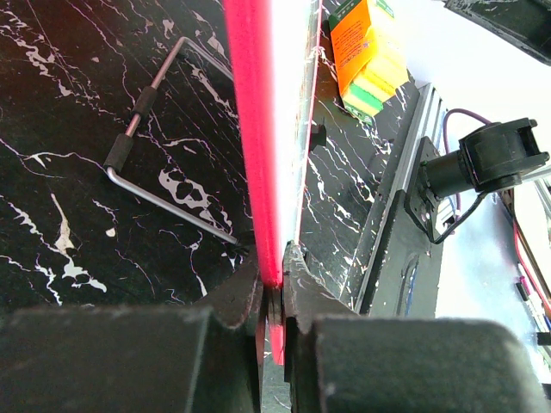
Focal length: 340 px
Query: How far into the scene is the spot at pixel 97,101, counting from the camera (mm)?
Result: Roughly 227 millimeters.
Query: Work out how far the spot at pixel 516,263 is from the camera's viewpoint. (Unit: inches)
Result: Roughly 29.8 inches from the viewpoint.
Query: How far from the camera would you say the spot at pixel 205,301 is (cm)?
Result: 8.5 centimeters.
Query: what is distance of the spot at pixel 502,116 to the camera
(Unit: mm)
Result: Roughly 763 millimeters from the viewpoint.
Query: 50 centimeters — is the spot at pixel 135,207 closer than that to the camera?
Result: yes
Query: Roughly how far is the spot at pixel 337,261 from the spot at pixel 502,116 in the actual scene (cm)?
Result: About 67.2 centimeters apart.
